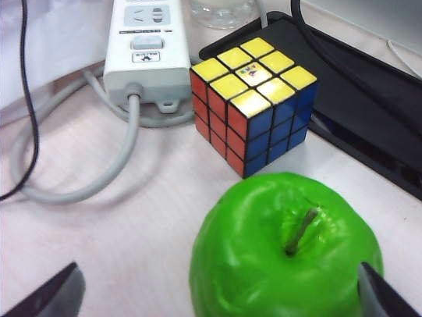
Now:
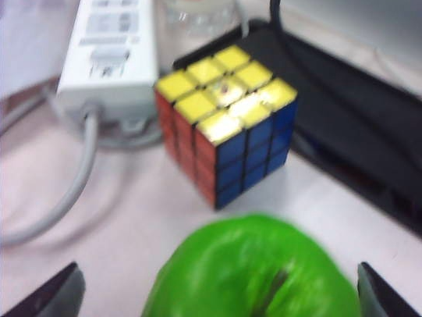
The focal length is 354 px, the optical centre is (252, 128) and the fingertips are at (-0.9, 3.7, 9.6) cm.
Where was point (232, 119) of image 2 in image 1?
[261, 96]
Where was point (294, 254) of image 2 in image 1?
[321, 201]
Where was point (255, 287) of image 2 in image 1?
[288, 225]
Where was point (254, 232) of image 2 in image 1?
[287, 184]
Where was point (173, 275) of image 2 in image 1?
[220, 216]
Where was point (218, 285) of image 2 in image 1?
[258, 222]
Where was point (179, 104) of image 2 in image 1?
[213, 84]
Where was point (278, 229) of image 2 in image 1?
[306, 183]
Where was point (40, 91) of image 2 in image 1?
[83, 75]
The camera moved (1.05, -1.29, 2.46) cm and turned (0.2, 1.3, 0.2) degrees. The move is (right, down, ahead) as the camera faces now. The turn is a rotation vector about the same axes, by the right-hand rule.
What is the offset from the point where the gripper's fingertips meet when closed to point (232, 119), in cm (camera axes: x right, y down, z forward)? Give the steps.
In image 1: (261, 96)
Lens distortion: small
With the camera's turn undone = (261, 96) rotated by (-0.2, -1.3, -0.2) degrees = (253, 97)
Disparity in y = 97 − 119 = -22 px
Pixels from centre = 97 − 128 = -31 px
Depth = (focal length × move down − pixels from centre × move ahead) ÷ disparity = (354 × (-1.29) − (-31) × 2.46) ÷ (-22) = (-456.66 − (-76.26)) ÷ (-22) = -380.4 ÷ (-22) = 17.3 cm
Right of the camera = (x − centre x) × depth ÷ focal length = (232 − 252) × 17.3 ÷ 354 = -1.0 cm
Down from the camera = (y − centre y) × depth ÷ focal length = (119 − 128) × 17.3 ÷ 354 = -0.4 cm
Offset = (right, down, depth) − fingertips = (-1.0, -0.4, 17.3) − (-0.9, 3.7, 9.6) = (-0.1, -4.1, 7.7) cm
Is that point where the fingertips would close? no
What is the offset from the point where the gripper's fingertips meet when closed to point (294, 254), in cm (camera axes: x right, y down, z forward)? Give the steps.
In image 1: (321, 201)
Lens distortion: small
With the camera's turn undone = (321, 201) rotated by (-0.2, -1.3, -0.2) degrees = (313, 202)
Disparity in y = 202 − 254 = -52 px
Pixels from centre = 202 − 128 = 74 px
Depth = (focal length × move down − pixels from centre × move ahead) ÷ disparity = (354 × (-1.29) − 74 × 2.46) ÷ (-52) = (-456.66 − 182.04) ÷ (-52) = -638.7 ÷ (-52) = 12.3 cm
Right of the camera = (x − centre x) × depth ÷ focal length = (294 − 252) × 12.3 ÷ 354 = 1.5 cm
Down from the camera = (y − centre y) × depth ÷ focal length = (254 − 128) × 12.3 ÷ 354 = 4.4 cm
Offset = (right, down, depth) − fingertips = (1.5, 4.4, 12.3) − (-0.9, 3.7, 9.6) = (2.4, 0.7, 2.7) cm
Is that point where the fingertips would close? no
